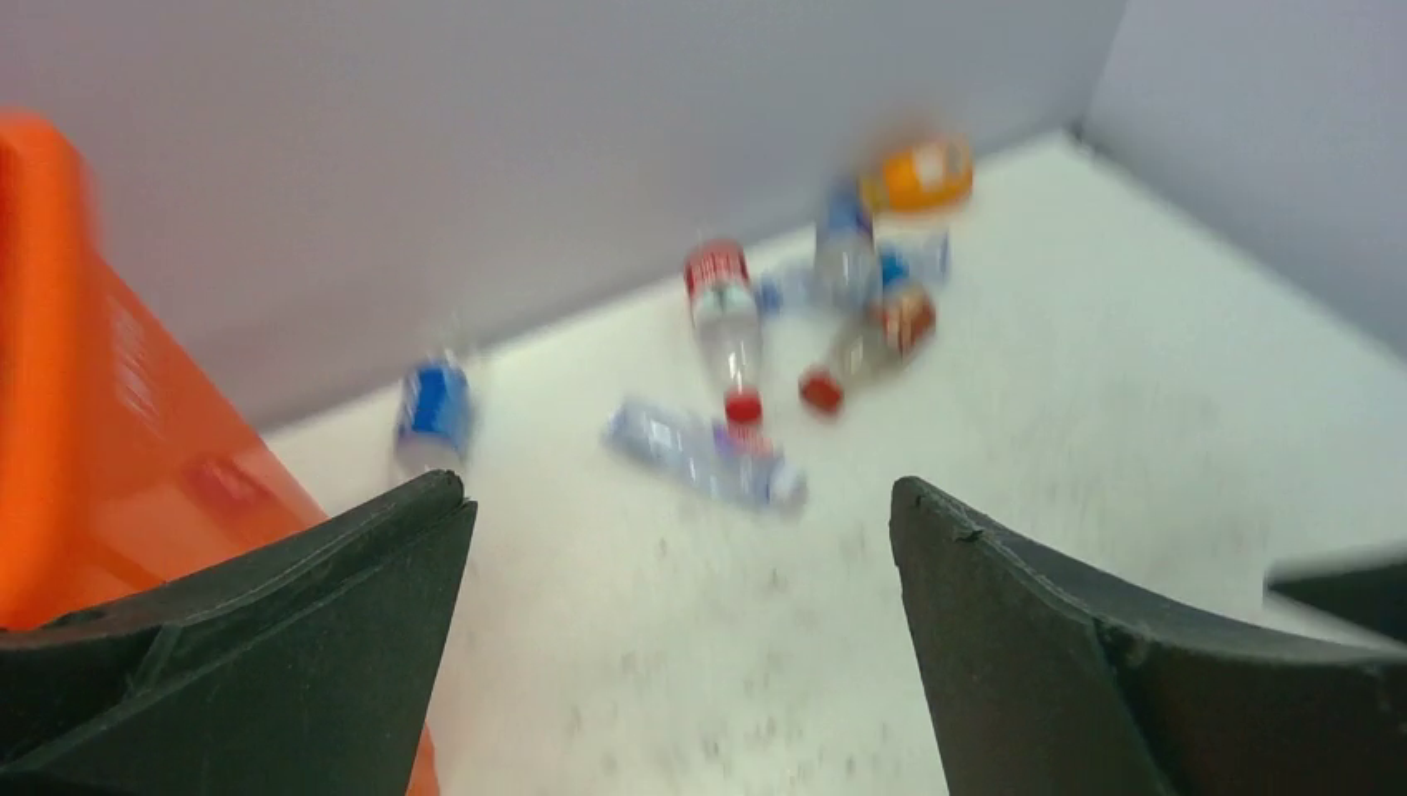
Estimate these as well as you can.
Depth of the bin from the viewer (inches)? Answer in a sentence.
The depth is 10.2 inches.
gripper aperture needed for the red-labelled bottle at pixel <725, 314> (inches)? Tell me briefly.
2.3 inches or so.
In three-dimensional space, how far apart are the red-labelled bottle at pixel <725, 314> and the bin at pixel <148, 490> (inches)? Tell me briefly.
Roughly 18.3 inches.
